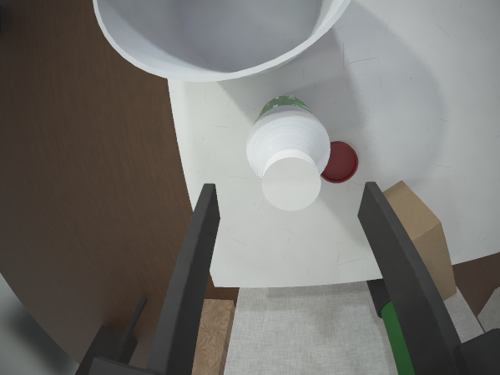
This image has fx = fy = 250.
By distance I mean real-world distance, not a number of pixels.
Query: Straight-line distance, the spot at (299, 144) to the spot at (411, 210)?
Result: 21.4 cm.
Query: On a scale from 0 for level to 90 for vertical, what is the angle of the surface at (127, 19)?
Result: 89 deg.
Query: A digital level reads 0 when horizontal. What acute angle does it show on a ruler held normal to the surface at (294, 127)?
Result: 24 deg.
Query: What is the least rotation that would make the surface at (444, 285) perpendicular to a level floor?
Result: 90 deg.
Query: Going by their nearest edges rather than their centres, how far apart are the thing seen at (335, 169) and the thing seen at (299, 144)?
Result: 3.0 cm.
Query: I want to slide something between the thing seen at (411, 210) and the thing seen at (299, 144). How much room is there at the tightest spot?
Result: 14.4 cm.
